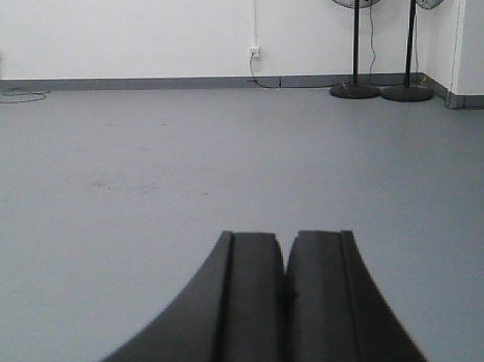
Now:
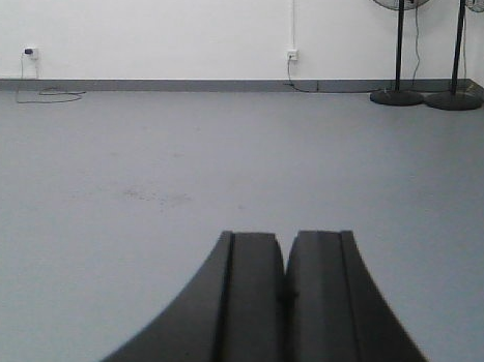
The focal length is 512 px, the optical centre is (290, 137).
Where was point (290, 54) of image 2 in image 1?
[253, 51]
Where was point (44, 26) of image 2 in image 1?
[6, 27]
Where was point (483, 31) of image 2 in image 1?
[432, 27]
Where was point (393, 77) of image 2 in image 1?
[351, 71]
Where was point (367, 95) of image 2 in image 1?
[327, 89]
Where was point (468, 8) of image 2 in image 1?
[419, 6]
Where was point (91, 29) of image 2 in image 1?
[54, 29]
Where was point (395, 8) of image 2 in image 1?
[351, 6]
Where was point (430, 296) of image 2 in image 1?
[379, 263]
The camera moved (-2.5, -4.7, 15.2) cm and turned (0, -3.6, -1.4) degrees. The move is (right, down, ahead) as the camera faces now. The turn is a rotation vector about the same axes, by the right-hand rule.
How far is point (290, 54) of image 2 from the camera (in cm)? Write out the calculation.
Same point in image 1: (253, 51)
Lens distortion: small
Corrected for the turn = (253, 51) rotated by (0, 3.6, 1.4) degrees = (287, 51)
Shift in x = 287 - 290 = -3 px, too small to triangulate
Estimated depth ≈ 395.0 cm
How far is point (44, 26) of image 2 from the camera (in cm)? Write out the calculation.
Same point in image 1: (6, 27)
Lens distortion: small
Corrected for the turn = (6, 27) rotated by (0, 3.6, 1.4) degrees = (49, 24)
Shift in x = 49 - 44 = 5 px, too small to triangulate
Estimated depth ≈ 401.1 cm
